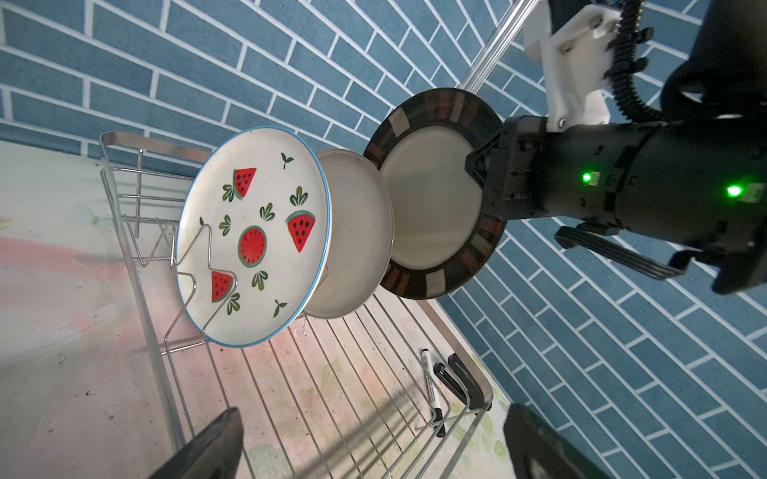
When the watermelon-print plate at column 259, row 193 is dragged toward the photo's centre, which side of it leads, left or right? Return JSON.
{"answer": "right"}

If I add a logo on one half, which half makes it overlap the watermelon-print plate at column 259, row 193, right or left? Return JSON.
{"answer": "left"}

